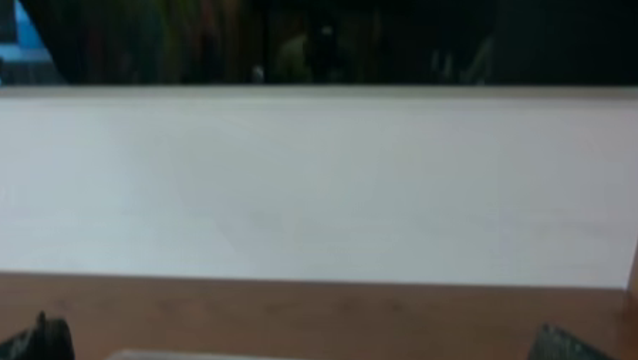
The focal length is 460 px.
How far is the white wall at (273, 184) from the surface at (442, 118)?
Roughly 32.6 cm
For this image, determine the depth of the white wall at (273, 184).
Roughly 86.2 cm
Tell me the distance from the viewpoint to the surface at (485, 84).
Roughly 82.4 cm
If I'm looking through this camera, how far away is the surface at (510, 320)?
Roughly 80.9 cm
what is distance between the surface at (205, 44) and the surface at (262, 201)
Roughly 30.1 cm
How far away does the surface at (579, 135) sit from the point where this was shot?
Roughly 83.1 cm
